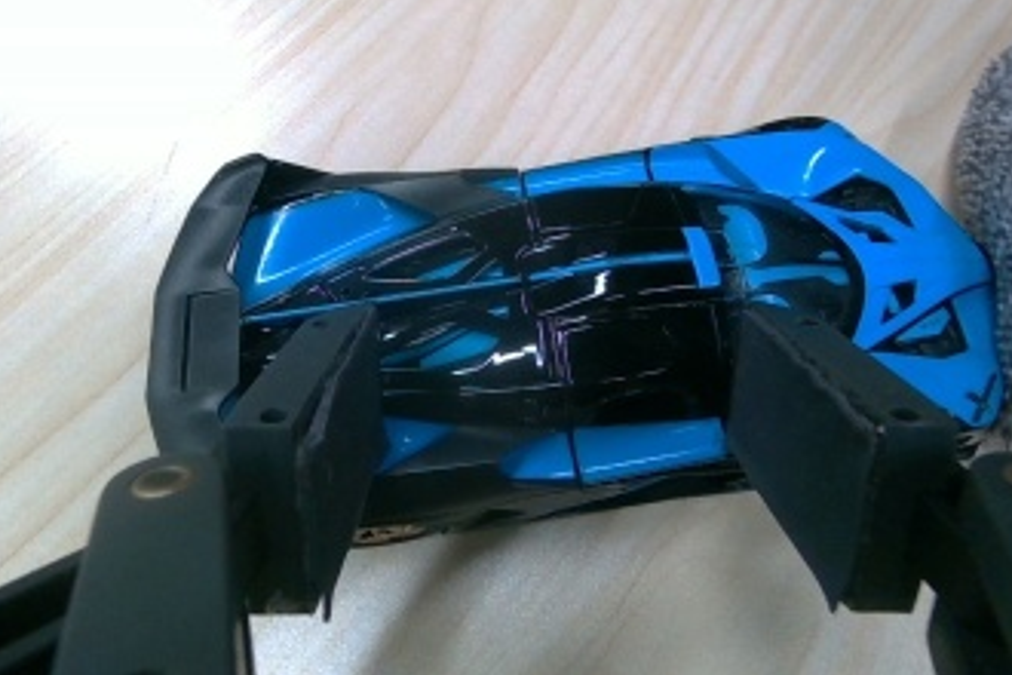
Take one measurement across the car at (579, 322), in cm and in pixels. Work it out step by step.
True span ≈ 6.4 cm
Edge pixels: (568, 162), (593, 511)
Span in the image = √((593 - 568)² + (511 - 162)²) = 350 px
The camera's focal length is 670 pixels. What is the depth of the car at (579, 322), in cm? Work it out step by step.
Distance from the camera = focal length · true span / span in the image = 670 · 6.4 / 350 = 12.3 cm
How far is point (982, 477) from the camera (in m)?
0.062
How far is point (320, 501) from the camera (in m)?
0.070
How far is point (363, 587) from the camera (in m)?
0.121
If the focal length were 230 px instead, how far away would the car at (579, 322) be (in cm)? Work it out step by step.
Distance from the camera = focal length · true span / span in the image = 230 · 6.4 / 350 = 4.2 cm
